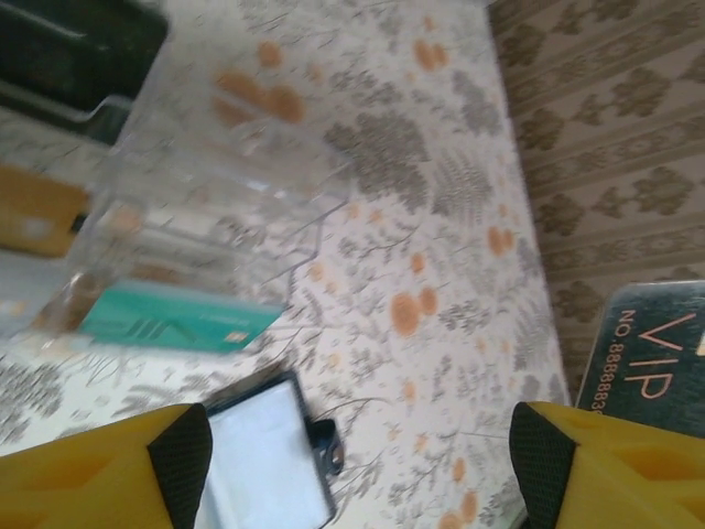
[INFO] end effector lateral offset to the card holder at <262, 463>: Left 0.057 m
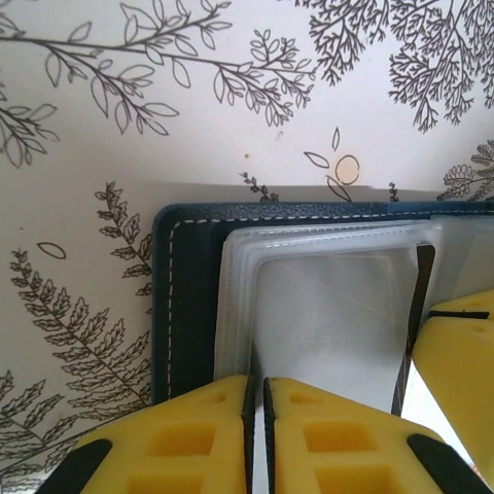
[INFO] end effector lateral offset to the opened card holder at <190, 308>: Left 0.015 m
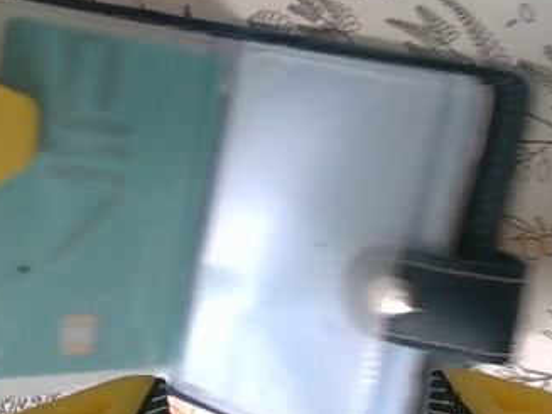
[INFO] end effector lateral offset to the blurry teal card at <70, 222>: Left 0.054 m
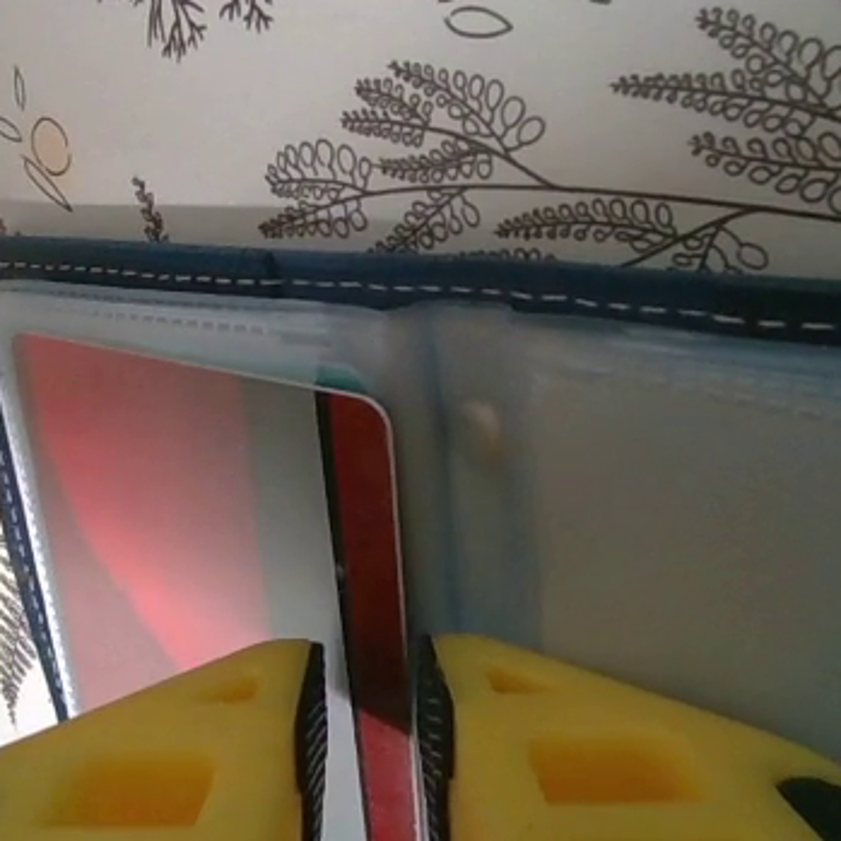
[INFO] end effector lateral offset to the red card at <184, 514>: Left 0.022 m
